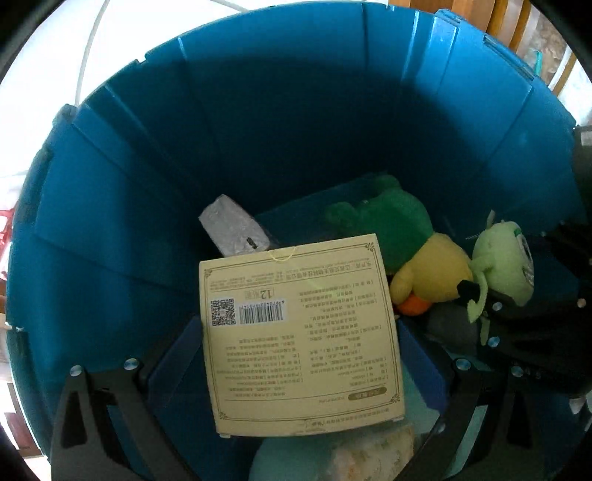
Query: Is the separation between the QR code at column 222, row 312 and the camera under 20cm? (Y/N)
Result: Y
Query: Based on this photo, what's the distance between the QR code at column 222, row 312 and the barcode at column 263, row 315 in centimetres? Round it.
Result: Approximately 2cm
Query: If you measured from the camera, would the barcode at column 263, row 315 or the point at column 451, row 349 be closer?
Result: The barcode at column 263, row 315
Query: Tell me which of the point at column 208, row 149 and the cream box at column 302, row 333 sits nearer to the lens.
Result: The cream box at column 302, row 333
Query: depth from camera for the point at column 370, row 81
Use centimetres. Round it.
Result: Approximately 20cm
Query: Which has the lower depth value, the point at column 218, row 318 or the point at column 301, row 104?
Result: The point at column 218, row 318
